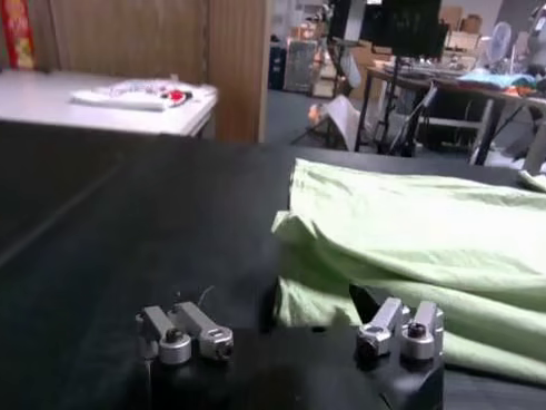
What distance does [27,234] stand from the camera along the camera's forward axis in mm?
290

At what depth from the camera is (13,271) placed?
248 millimetres

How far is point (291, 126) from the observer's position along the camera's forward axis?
4.09 m

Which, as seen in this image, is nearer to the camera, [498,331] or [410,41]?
[498,331]

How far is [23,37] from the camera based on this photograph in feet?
3.36

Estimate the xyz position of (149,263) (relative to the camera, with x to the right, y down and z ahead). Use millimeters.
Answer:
(-93, 44, 273)

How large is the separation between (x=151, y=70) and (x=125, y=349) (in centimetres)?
128.3

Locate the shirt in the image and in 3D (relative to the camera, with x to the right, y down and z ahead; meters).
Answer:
(447,240), at (0.157, 0.031, 0.328)

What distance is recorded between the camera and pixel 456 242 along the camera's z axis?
0.33 meters

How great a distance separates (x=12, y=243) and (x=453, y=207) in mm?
418

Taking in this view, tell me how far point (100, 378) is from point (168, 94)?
0.72 m

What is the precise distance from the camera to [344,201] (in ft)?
1.31

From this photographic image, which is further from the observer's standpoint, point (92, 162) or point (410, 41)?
point (410, 41)

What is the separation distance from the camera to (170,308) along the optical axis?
0.23 m

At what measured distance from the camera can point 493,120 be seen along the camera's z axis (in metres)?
2.22

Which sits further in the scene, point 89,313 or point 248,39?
point 248,39

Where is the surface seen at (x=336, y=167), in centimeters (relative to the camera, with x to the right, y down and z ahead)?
(8.5, -5.0, 49.4)

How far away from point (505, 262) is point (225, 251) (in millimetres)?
236
